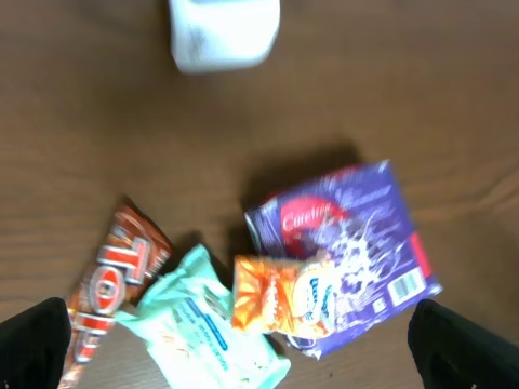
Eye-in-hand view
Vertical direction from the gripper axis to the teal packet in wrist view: down
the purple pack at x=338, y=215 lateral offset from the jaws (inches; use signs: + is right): 3
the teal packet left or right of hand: left
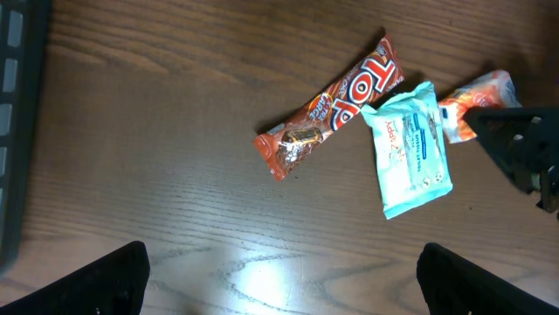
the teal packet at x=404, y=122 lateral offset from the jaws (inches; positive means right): 5
